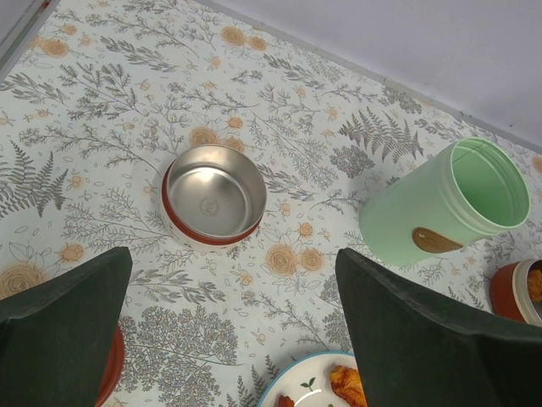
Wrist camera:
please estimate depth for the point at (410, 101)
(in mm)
~657mm
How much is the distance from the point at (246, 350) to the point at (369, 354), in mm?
~296mm
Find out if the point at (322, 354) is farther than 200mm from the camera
yes
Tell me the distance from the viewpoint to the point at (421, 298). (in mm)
~93mm
